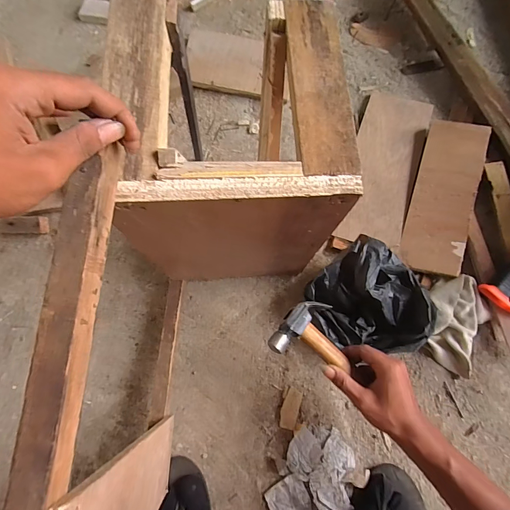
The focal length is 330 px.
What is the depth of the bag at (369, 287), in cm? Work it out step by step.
Edges: (332, 261), (414, 351)
Actual size ≈ 19.5 cm
Size in pixels = √((414 - 332)² + (351 - 261)²) = 122 px
Depth = focal length · actual size / size in pixels = 330 · 19.5 / 122 = 52.7 cm
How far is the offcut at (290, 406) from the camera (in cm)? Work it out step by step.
Edges: (294, 387), (286, 430)
Actual size ≈ 7.0 cm
Size in pixels = √((294 - 286)² + (430 - 387)²) = 44 px
Depth = focal length · actual size / size in pixels = 330 · 7.0 / 44 = 52.5 cm
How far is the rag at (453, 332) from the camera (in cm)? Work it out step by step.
Edges: (462, 274), (453, 375)
Actual size ≈ 16.9 cm
Size in pixels = √((462 - 453)² + (375 - 274)²) = 101 px
Depth = focal length · actual size / size in pixels = 330 · 16.9 / 101 = 55.2 cm
